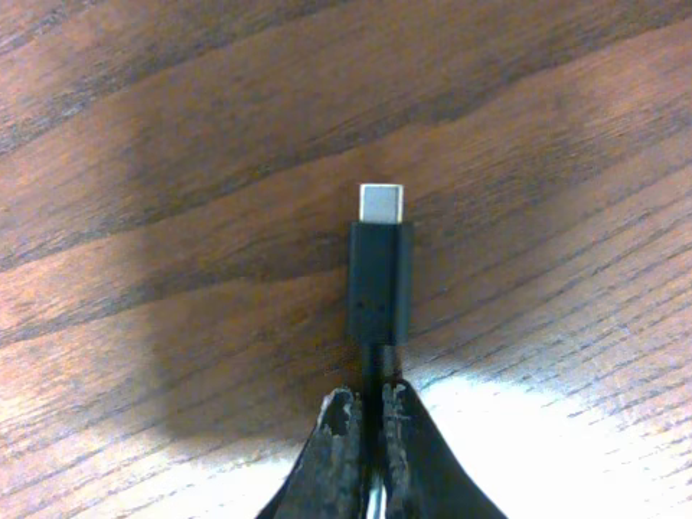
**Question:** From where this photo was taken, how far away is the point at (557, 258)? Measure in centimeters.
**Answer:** 9.2cm.

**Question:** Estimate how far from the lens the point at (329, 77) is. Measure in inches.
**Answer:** 3.4in.

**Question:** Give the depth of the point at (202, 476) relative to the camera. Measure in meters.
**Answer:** 0.103m.

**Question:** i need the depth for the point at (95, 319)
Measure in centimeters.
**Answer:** 9.8cm.

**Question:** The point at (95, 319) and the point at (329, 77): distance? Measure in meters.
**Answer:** 0.068m.

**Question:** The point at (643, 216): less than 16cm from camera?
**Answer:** Yes.

